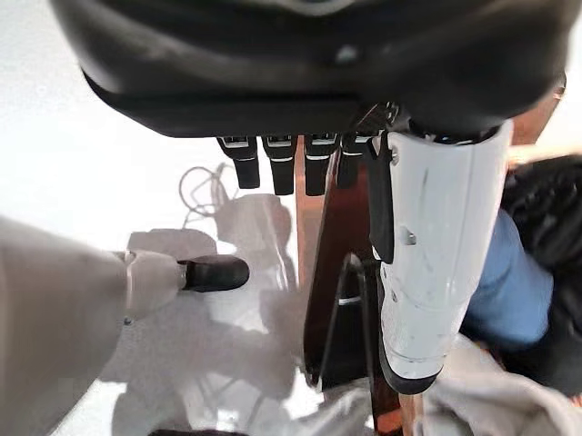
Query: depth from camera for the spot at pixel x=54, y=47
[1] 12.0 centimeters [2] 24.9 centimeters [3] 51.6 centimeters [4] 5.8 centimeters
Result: 3
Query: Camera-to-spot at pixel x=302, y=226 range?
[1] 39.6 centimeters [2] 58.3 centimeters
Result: 2
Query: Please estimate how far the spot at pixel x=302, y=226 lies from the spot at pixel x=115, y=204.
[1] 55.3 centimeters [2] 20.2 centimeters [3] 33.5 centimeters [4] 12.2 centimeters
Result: 3
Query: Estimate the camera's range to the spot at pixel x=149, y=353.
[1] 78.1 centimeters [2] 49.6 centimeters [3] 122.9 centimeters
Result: 2
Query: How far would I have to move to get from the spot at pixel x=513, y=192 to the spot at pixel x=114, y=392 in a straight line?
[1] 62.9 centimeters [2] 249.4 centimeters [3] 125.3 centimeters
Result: 1
